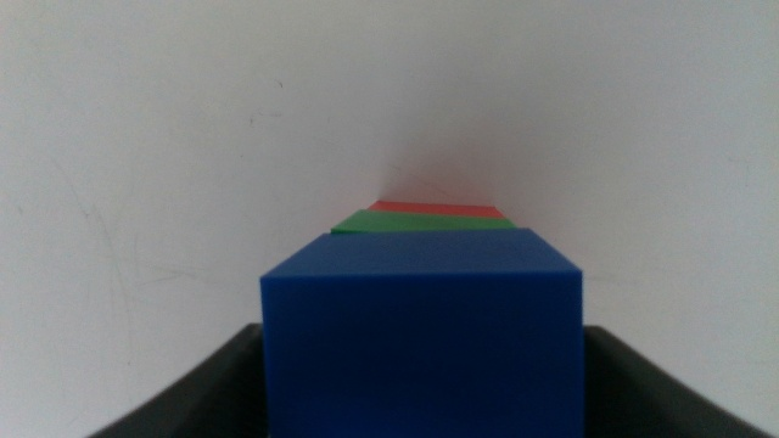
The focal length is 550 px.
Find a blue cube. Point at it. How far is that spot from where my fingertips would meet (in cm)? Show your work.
Where the fingertips would meet: at (415, 370), depth: about 11.9 cm
Blue cube: at (422, 321), depth: about 8.9 cm
Forward = object depth - fingertip depth = 8.9 - 11.9 = -3.0 cm
Right of the fingertips: about -0.1 cm
Down from the fingertips: about -1.6 cm
Distance = sqrt(forward^2 + right^2 + down^2) = sqrt((-3.0)^2 + (-0.1)^2 + (-1.6)^2) = 3.4 cm
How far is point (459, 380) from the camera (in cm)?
8.9
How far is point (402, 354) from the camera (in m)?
0.089
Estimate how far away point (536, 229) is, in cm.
22.3
